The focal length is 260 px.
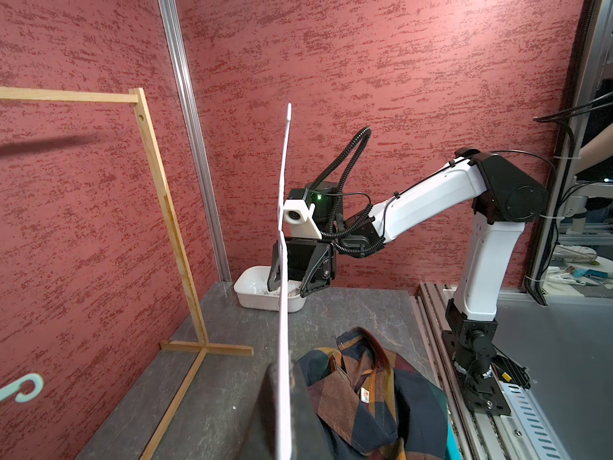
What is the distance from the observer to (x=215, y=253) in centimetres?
99.5

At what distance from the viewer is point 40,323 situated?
415 mm

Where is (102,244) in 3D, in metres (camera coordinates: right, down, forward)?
(-0.451, 0.030, 0.528)

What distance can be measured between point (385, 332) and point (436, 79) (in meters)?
0.638

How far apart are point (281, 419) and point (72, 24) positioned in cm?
74.0

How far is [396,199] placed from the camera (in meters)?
0.473

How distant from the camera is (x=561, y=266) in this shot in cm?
92.4

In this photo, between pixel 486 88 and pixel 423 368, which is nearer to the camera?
pixel 423 368

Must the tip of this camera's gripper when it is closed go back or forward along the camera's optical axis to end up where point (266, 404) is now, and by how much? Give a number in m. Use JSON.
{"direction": "back", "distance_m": 0.024}

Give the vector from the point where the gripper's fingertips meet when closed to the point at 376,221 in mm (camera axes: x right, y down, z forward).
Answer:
(128, -64, 371)

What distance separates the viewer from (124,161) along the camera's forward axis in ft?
1.911

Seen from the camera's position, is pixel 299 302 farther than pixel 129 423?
Yes

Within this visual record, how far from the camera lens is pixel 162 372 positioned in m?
0.635

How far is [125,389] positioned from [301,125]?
0.814m

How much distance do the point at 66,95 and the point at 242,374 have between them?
0.610 m

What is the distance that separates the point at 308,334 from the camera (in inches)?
28.92

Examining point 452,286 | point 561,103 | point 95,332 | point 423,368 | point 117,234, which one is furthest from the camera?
point 452,286

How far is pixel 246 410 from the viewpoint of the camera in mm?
544

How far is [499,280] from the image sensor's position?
0.503m

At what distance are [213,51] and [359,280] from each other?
33.30 inches

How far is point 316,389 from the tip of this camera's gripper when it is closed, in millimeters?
351

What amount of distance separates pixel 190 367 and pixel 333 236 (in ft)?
1.620

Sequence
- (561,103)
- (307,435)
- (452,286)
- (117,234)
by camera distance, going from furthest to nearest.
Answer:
(452,286), (561,103), (117,234), (307,435)

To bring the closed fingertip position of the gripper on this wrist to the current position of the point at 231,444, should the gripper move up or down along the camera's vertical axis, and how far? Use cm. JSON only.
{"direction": "down", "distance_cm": 33.7}

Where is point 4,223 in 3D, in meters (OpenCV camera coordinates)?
(-0.481, -0.010, 0.364)

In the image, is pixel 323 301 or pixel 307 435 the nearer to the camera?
pixel 307 435

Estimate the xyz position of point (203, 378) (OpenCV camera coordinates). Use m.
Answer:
(-0.257, 0.342, 0.617)
